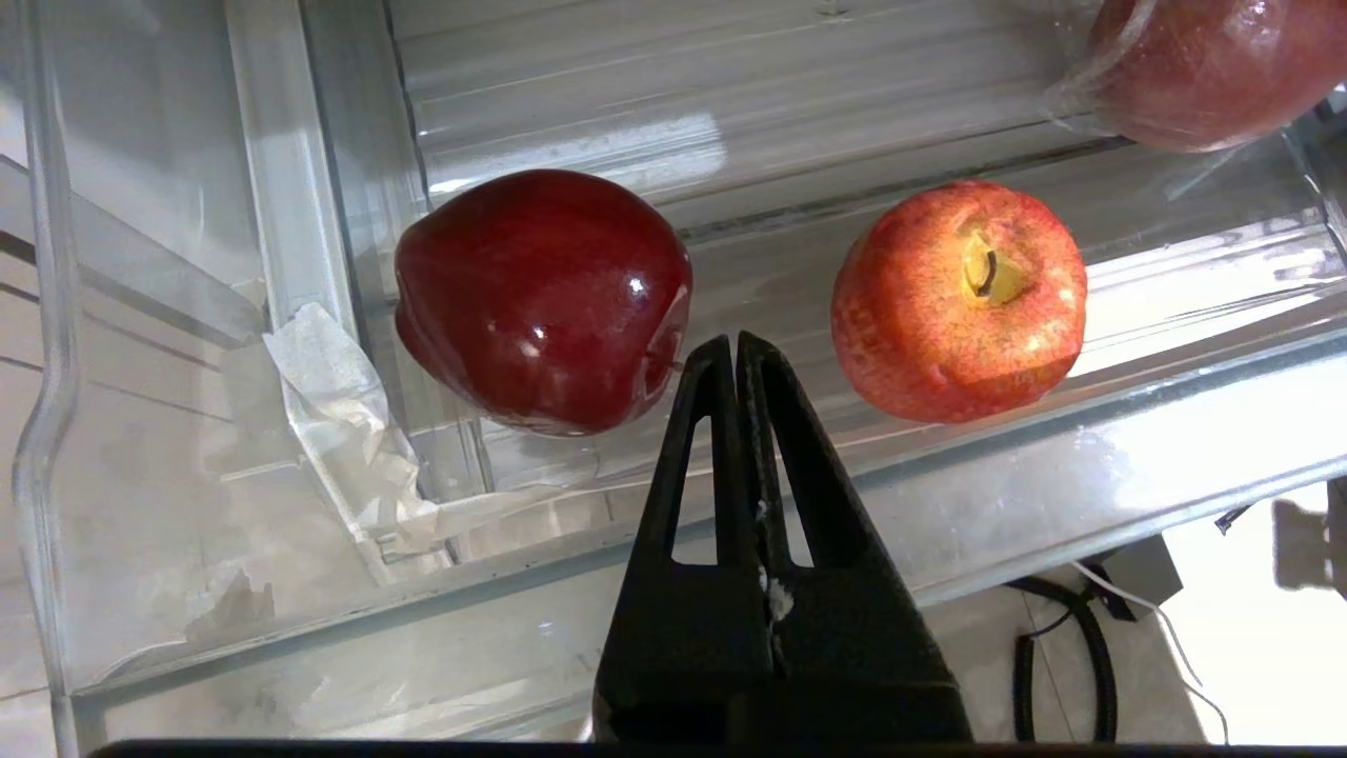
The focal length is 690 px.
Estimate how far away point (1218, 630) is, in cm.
107.6
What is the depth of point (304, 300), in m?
0.197
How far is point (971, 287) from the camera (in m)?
0.193
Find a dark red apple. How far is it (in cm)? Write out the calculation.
Position in the image: (542, 300)
Opposite edges: (395, 266), (685, 331)
Size in the image = sqrt((685 - 395)**2 + (331 - 266)**2) = 297 px
True size ~ 8.5 cm
Depth = focal length * true size / size in the image = 690 * 8.5 / 297 = 19.7 cm
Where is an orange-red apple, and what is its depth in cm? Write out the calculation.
Position in the image: (958, 300)
Opposite edges: (834, 342), (1084, 264)
Size in the image = sqrt((1084 - 834)**2 + (342 - 264)**2) = 262 px
True size ~ 7.3 cm
Depth = focal length * true size / size in the image = 690 * 7.3 / 262 = 19.2 cm
